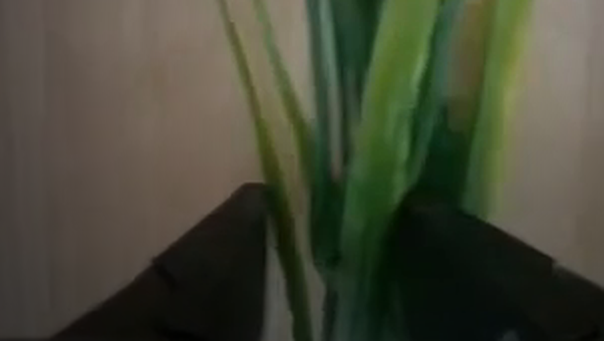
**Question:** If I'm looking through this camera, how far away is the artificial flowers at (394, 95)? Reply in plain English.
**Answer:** The scene depth at the artificial flowers at (394, 95) is 9.2 cm.

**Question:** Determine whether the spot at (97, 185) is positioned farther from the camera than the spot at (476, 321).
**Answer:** yes

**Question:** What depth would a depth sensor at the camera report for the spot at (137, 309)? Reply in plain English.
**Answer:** The camera sees the spot at (137, 309) at a depth of 6.4 cm.

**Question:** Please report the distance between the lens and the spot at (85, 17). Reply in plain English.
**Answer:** The camera sees the spot at (85, 17) at a depth of 10.1 cm.

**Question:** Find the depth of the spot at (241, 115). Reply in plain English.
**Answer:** The distance from the camera to the spot at (241, 115) is 9.9 cm.

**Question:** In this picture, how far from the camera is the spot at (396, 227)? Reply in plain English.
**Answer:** The distance between the lens and the spot at (396, 227) is 10.2 cm.

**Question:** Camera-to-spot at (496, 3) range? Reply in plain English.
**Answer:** From the lens, the spot at (496, 3) is about 9.0 cm away.

